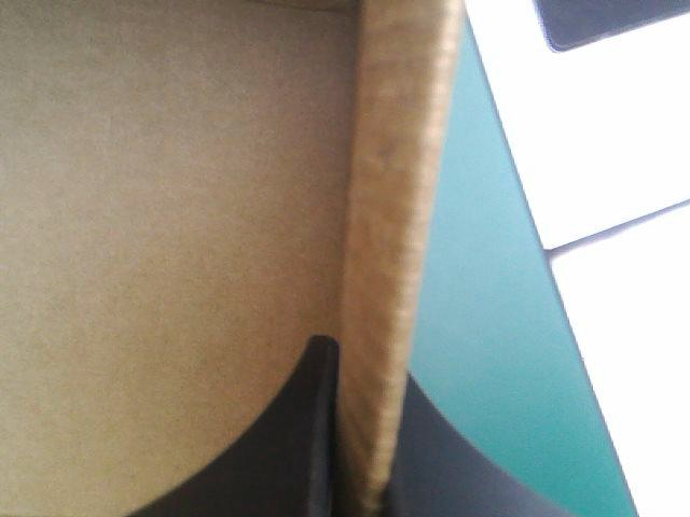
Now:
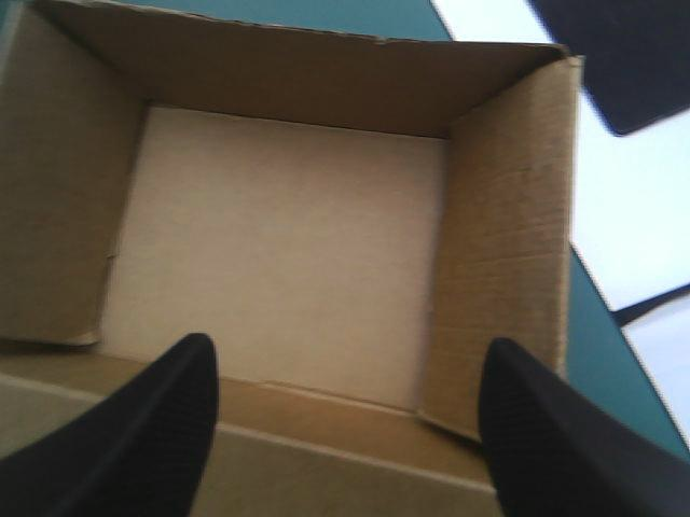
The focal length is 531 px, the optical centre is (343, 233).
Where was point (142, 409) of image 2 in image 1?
on the gripper
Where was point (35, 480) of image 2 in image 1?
on the gripper
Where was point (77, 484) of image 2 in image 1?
on the gripper
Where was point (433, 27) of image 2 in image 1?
out of view
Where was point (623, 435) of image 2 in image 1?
on the gripper
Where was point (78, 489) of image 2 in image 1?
on the gripper
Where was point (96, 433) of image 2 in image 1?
on the gripper
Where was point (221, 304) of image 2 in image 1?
out of view
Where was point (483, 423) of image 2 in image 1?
on the gripper
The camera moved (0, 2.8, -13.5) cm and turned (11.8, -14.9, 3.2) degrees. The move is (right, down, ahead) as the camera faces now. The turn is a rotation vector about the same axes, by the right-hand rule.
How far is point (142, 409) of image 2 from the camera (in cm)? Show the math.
Same point in image 1: it moves with the camera, so can't triangulate
Depth by eye ≈ 8.5 cm
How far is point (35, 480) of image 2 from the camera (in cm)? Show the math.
Same point in image 1: it moves with the camera, so can't triangulate
Depth by eye ≈ 6.5 cm
